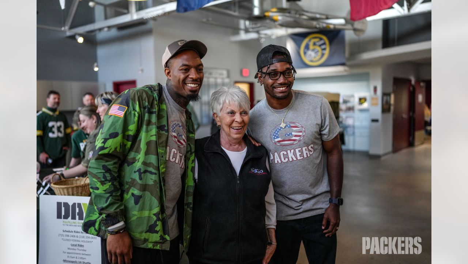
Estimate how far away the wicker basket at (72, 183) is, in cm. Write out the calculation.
Edge pixels: (50, 184), (89, 186)
Real span ≈ 31.7 cm
Span in pixels = √((89 − 50)² + (186 − 184)²) = 39 px
Focal length ≈ 360 px
Distance from the camera = focal length × real span / span in pixels = 360 × 31.7 / 39 = 292.6 cm
